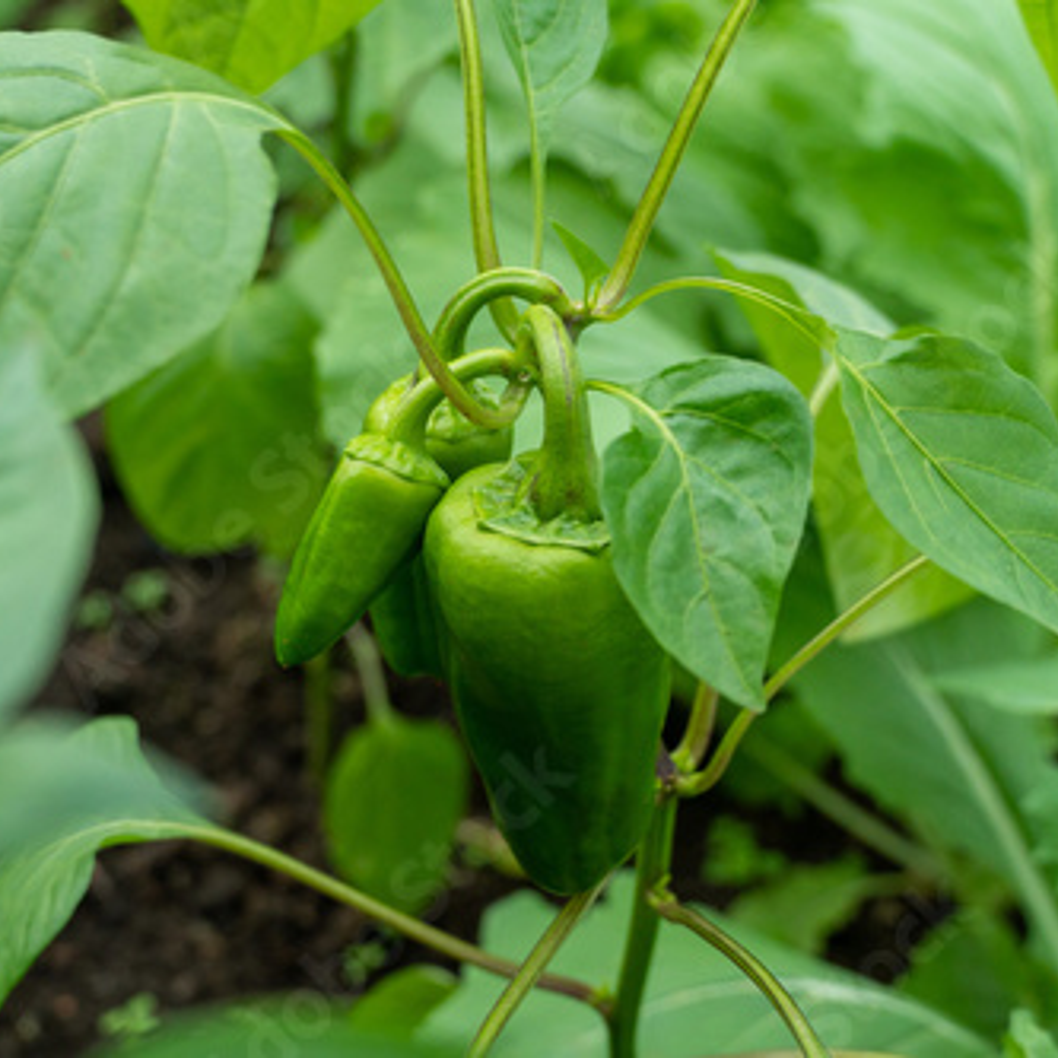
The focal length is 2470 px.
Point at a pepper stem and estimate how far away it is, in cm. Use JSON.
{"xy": [563, 424], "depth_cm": 38.1}
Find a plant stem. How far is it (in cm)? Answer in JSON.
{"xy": [386, 913], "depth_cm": 48.7}
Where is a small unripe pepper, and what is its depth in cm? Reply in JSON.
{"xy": [548, 646], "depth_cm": 38.7}
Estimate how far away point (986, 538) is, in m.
0.394
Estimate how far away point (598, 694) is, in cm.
39.7
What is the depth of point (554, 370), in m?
0.376
